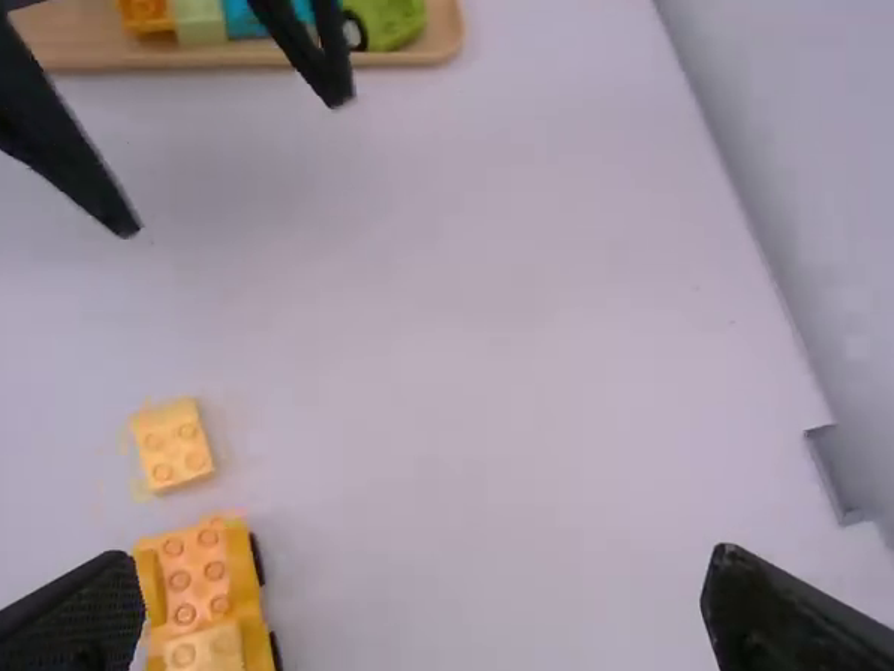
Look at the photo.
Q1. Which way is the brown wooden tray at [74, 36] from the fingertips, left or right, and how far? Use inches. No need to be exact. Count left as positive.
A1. 9

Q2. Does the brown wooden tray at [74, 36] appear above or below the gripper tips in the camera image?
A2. above

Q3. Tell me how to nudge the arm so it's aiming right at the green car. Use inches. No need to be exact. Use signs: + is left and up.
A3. (1, 4)

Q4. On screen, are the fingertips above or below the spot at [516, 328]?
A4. below

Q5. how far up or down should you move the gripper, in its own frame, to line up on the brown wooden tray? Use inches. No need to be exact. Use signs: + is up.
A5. 4

